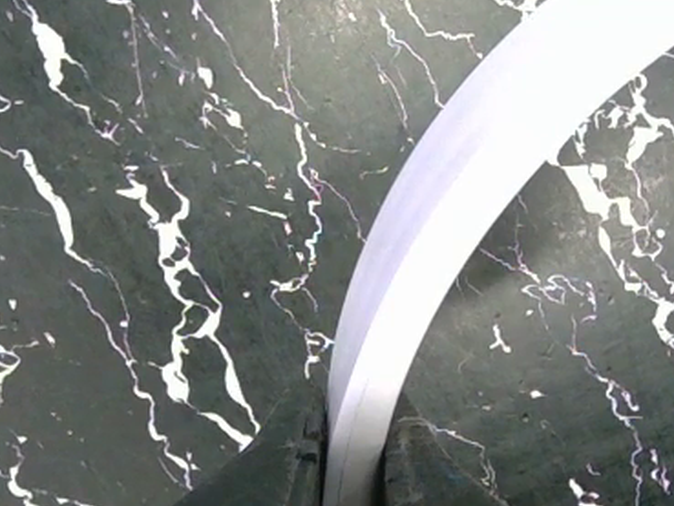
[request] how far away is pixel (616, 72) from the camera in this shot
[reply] About 9.1 centimeters.
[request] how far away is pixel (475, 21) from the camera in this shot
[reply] About 35.4 centimeters.
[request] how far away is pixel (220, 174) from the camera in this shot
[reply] About 36.9 centimeters.
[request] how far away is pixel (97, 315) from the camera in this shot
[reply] About 38.4 centimeters.
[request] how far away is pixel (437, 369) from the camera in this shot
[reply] About 38.8 centimeters.
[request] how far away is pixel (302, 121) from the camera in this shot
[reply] About 36.4 centimeters.
